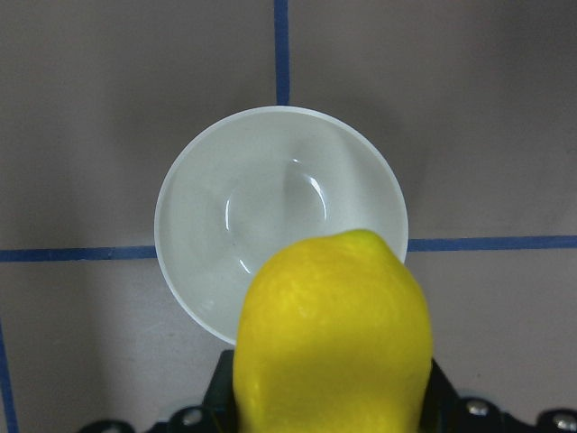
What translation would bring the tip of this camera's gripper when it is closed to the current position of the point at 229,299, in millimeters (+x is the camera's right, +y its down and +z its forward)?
(-54, 0, 130)

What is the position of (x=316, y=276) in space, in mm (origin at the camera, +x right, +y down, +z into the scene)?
(9, 21, 147)

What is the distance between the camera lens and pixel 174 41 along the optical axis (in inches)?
11.85

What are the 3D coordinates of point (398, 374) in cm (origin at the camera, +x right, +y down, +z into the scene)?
(3.5, 5.1, 13.4)

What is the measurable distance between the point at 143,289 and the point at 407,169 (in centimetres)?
22.6

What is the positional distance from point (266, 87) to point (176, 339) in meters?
0.213

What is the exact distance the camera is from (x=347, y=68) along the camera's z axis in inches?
11.86

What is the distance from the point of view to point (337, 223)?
31.4cm

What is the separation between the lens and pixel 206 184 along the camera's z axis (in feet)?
0.938

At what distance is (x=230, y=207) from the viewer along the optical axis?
0.315 metres

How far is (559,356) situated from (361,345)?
290 millimetres

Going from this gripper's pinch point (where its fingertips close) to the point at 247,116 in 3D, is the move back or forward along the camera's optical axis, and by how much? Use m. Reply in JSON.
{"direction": "forward", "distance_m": 0.082}

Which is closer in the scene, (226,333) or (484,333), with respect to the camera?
(226,333)

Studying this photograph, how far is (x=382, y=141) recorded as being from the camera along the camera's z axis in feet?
1.018

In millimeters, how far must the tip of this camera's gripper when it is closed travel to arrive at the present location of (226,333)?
119

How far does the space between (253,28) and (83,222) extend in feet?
0.643

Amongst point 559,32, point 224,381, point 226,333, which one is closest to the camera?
point 224,381

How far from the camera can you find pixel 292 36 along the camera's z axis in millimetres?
298

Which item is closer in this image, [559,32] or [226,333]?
[226,333]

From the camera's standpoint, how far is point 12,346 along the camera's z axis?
350 millimetres

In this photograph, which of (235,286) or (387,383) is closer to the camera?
(387,383)

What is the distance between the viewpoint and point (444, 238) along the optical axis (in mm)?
322

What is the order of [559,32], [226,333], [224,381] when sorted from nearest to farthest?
[224,381] < [226,333] < [559,32]

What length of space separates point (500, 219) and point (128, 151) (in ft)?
0.940

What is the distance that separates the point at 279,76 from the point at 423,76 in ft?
0.337

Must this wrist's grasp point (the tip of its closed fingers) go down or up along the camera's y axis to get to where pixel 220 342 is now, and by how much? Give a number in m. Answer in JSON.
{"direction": "down", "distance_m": 0.045}

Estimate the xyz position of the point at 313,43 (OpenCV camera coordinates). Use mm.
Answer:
(16, -123, 299)
